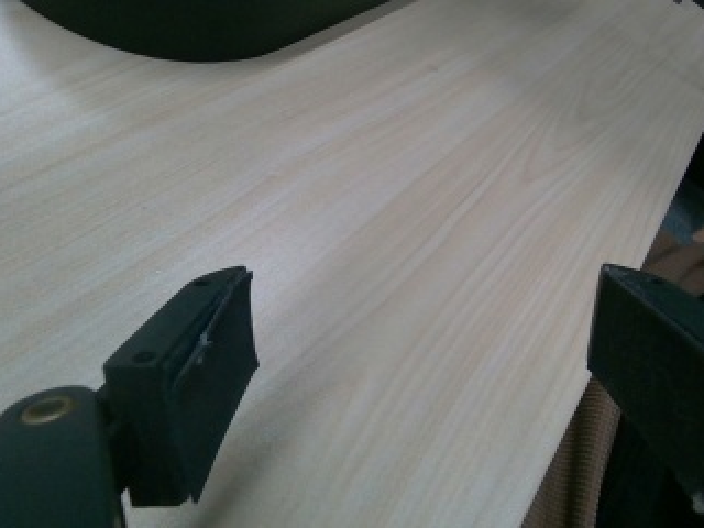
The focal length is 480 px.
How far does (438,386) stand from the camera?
165 millimetres

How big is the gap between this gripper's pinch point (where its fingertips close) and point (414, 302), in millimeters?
68

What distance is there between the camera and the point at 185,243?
6.44 inches

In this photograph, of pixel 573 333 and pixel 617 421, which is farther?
pixel 617 421

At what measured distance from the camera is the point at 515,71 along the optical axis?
0.287 meters

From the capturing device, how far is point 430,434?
155 millimetres

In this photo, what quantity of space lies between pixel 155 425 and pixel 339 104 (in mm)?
184

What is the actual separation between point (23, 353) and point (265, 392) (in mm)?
66

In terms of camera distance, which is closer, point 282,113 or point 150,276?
point 150,276

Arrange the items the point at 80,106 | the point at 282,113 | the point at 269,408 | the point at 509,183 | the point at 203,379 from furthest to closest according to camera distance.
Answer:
the point at 509,183
the point at 282,113
the point at 80,106
the point at 269,408
the point at 203,379

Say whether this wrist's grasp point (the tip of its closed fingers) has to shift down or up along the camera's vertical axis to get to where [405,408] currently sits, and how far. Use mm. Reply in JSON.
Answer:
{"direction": "down", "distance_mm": 40}

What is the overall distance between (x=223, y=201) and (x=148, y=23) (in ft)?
0.256

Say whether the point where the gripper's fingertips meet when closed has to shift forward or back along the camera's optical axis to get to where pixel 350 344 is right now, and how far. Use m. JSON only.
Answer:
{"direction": "forward", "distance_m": 0.050}

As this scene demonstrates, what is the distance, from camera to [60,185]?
0.527 ft

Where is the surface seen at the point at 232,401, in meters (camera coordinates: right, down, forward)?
(-0.023, 0.026, 0.091)

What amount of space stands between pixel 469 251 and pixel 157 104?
139 mm

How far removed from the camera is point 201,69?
206 millimetres

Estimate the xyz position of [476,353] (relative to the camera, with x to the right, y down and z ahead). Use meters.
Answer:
(0.047, 0.033, 0.176)

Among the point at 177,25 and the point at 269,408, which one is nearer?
the point at 269,408

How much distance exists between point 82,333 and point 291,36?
0.534 ft

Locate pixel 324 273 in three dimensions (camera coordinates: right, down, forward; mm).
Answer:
(-10, 4, 174)

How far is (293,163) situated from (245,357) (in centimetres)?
11.4

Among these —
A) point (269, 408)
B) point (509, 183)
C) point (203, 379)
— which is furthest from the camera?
point (509, 183)

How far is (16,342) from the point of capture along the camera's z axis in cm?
13.4

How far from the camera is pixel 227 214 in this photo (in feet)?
0.572

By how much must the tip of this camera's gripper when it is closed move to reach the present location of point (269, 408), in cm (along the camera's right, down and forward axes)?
(-4.0, 3.6, 3.2)

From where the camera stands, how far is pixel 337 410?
0.493 feet
